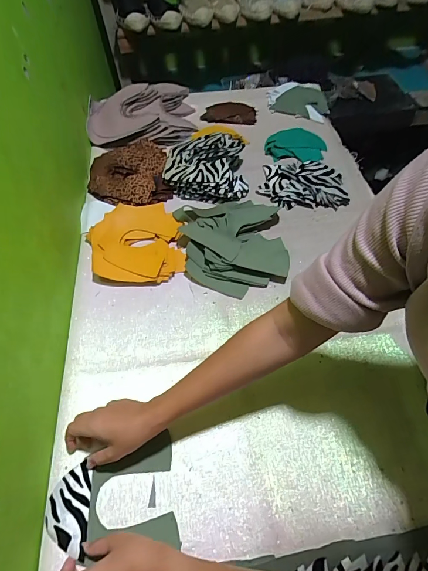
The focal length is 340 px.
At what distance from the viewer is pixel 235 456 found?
468 millimetres

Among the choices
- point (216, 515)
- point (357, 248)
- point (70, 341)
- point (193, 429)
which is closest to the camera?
point (357, 248)

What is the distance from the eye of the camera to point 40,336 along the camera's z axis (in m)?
0.483

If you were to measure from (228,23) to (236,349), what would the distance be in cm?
96.2

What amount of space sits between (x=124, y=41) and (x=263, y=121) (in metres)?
0.429

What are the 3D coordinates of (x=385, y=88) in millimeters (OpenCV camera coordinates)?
(569, -653, 1127)

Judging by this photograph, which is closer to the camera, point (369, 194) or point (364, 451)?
point (364, 451)

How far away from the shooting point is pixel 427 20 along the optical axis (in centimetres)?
129.8

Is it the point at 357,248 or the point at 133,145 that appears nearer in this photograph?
the point at 357,248

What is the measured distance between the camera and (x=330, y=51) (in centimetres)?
121.3

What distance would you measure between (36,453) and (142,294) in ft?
0.927

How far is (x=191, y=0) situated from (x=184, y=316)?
2.698 ft

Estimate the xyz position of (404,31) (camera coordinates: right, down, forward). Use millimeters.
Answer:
(728, -967, 1295)

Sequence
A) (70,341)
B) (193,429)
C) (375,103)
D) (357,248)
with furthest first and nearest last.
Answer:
1. (375,103)
2. (70,341)
3. (193,429)
4. (357,248)

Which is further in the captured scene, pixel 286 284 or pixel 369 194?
pixel 369 194

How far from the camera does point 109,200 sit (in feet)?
2.308

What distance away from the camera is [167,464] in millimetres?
465

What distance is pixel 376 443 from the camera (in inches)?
18.65

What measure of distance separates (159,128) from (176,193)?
188mm

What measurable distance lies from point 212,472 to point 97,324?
0.972 feet

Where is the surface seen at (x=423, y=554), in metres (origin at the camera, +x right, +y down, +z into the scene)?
(0.245, 0.315, 0.397)

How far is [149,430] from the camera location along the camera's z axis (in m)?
0.419

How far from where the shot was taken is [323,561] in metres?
0.398
